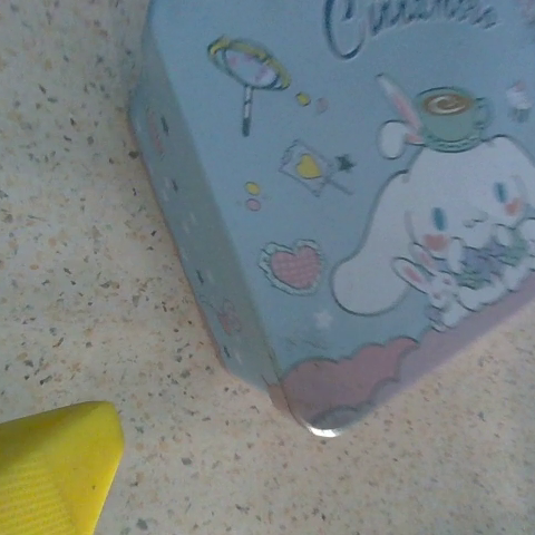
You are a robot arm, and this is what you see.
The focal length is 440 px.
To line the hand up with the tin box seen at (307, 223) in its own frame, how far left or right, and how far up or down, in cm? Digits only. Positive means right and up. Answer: -0.8, 2.8
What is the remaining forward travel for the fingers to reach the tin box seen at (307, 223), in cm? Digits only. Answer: 4.7
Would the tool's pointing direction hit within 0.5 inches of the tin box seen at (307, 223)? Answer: No
